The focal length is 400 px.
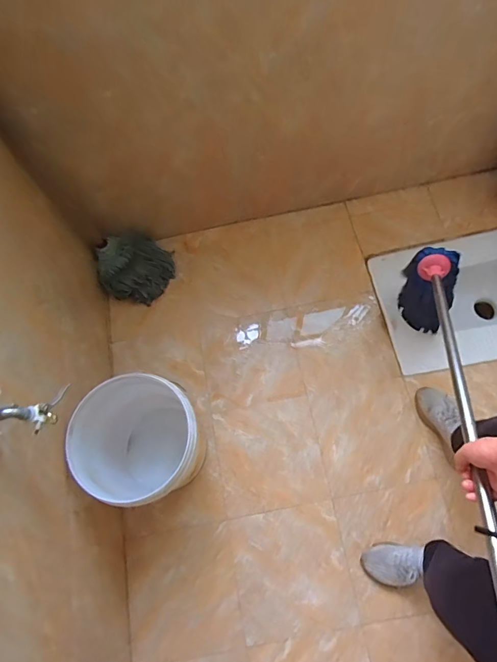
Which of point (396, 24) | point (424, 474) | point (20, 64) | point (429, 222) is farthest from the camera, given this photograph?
point (429, 222)

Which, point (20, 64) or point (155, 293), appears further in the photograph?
point (155, 293)

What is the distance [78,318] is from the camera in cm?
112.9

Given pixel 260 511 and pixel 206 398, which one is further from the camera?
pixel 206 398

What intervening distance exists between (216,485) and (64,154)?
3.185 ft

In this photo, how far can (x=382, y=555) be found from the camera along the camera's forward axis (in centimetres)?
101.8

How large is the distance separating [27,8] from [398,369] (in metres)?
1.241

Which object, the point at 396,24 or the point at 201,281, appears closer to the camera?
the point at 396,24

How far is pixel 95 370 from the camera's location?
1.096 m

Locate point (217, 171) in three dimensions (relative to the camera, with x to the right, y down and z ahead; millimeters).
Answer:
(-93, -472, 1177)

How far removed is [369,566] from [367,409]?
404 millimetres

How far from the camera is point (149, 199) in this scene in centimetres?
116.6

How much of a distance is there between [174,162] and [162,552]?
105.7 centimetres

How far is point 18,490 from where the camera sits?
0.732 metres

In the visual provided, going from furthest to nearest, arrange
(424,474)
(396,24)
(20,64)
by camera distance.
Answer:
(424,474), (396,24), (20,64)

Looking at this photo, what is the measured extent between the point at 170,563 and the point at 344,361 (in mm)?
752

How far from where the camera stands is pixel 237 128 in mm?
1085

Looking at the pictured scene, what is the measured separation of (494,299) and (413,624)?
40.29 inches

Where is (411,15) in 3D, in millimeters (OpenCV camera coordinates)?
(380, -736, 931)

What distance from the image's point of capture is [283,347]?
1.276 metres

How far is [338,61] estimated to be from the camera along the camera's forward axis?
101.1 centimetres

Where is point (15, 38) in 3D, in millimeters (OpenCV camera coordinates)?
(-472, -592, 808)

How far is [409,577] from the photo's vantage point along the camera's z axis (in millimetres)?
951
